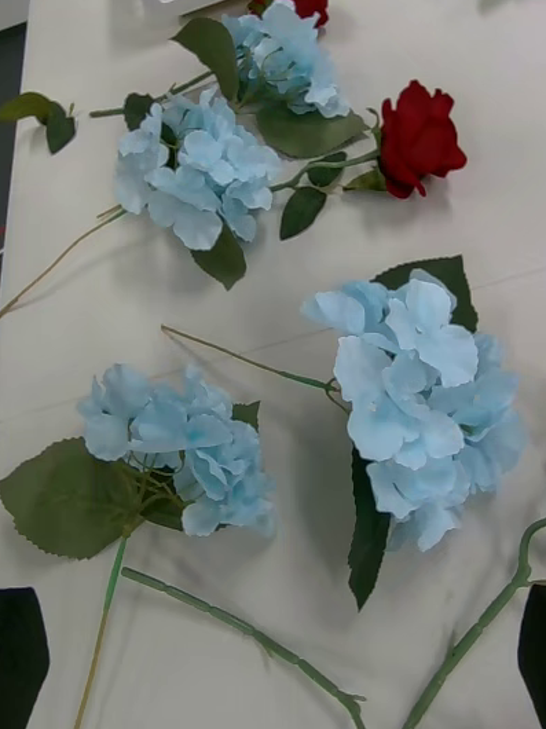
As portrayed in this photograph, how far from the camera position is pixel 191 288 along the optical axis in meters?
0.482

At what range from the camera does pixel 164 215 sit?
43.4 centimetres

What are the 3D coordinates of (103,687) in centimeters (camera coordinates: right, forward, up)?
(-10.9, 35.6, -20.8)

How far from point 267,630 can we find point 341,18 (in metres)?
0.638

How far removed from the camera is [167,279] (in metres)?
0.493

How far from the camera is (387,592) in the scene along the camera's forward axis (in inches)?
13.52

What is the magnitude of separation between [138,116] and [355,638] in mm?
450

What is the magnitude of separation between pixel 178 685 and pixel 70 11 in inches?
34.05

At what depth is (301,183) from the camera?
1.664 ft

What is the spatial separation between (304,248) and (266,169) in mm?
76

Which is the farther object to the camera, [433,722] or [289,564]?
[289,564]

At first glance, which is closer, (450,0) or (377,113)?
(377,113)

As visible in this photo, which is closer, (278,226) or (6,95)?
(278,226)

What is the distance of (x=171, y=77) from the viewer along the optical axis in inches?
24.83

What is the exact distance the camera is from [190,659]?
35.2 cm

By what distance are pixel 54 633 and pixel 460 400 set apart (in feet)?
1.024

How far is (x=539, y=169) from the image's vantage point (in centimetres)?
45.6

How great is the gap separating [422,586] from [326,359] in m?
0.171

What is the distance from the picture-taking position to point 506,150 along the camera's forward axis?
47.3 centimetres

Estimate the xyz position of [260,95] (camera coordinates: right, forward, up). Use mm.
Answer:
(-13, 547, 281)

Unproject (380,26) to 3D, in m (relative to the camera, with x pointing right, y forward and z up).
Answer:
(0.122, 0.589, 0.383)

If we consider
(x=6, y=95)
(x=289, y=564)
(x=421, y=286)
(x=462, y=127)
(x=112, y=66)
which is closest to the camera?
(x=421, y=286)

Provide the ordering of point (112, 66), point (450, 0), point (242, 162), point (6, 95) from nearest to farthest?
1. point (242, 162)
2. point (450, 0)
3. point (112, 66)
4. point (6, 95)
